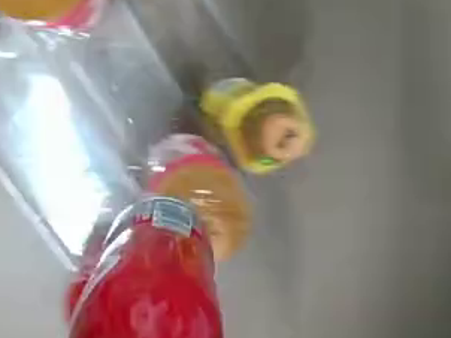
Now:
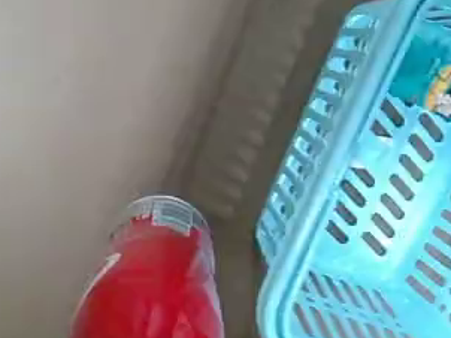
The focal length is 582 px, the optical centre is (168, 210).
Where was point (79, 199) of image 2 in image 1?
[431, 182]
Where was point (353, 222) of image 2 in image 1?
out of view
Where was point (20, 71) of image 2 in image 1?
[357, 93]
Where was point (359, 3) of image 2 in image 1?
out of view
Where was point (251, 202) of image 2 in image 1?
out of view
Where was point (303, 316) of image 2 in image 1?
out of view
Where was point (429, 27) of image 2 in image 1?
out of view
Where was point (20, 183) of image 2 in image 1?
[378, 187]
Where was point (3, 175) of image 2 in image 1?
[364, 185]
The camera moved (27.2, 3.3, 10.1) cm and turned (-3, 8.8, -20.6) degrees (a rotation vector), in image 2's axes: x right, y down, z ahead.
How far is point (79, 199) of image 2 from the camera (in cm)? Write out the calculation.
Match in image 1: (431, 182)
Lens distortion: small
Without the rotation = (431, 182) rotated by (3, -8.8, 20.6) degrees = (330, 228)
Shift in x = 330 - 79 = 251 px
Pixels from centre = 330 - 168 = 162 px
Depth = (focal length * move right - pixels from centre * move ahead) / shift = (582 * 27.2 - 162 * 10.1) / 251 = (15830.4 - 1636.2) / 251 = 14194.2 / 251 = 56.6 cm
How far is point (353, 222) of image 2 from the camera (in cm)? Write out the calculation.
Match in image 1: out of view, so can't triangulate
Estimated depth ≈ 59.8 cm
